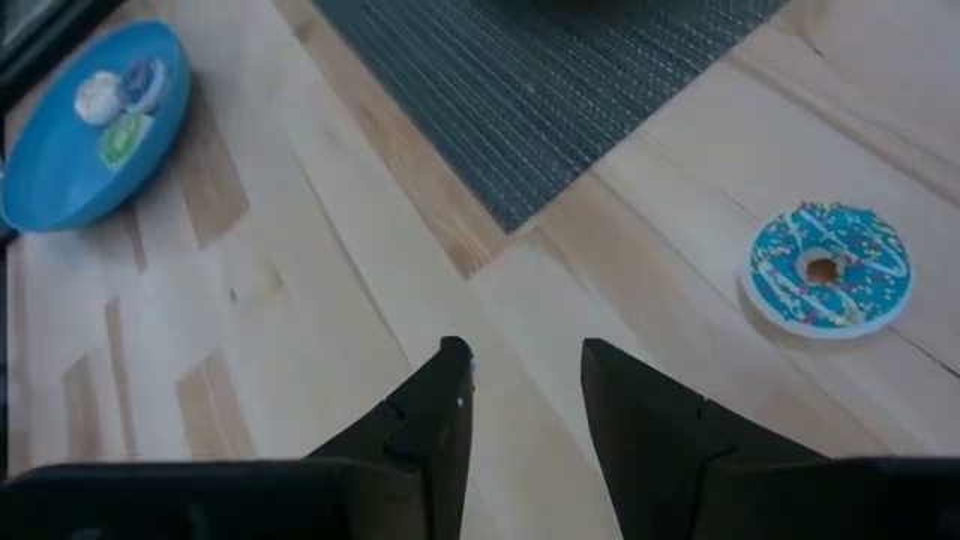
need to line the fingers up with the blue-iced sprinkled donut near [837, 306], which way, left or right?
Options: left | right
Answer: right
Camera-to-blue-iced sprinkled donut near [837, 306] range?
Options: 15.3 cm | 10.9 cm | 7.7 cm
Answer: 15.3 cm
